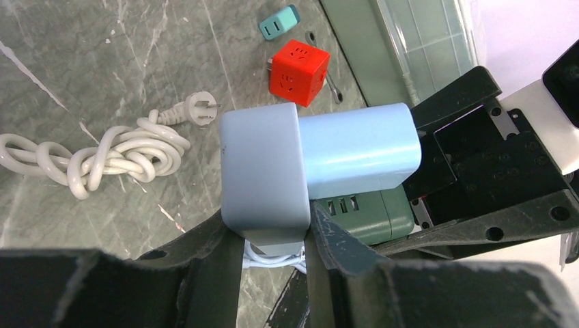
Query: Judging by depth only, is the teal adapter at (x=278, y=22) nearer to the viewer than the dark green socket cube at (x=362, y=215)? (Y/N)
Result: N
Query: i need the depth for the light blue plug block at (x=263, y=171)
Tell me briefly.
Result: It's 9.4 cm away.
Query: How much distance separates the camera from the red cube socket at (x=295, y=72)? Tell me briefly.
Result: I'd estimate 37.9 cm.
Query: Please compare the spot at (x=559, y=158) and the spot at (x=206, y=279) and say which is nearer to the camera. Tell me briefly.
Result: The spot at (x=206, y=279), I think.
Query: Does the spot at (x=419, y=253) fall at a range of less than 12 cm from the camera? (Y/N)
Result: N
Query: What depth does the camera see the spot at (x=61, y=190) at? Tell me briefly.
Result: Around 23.5 cm.
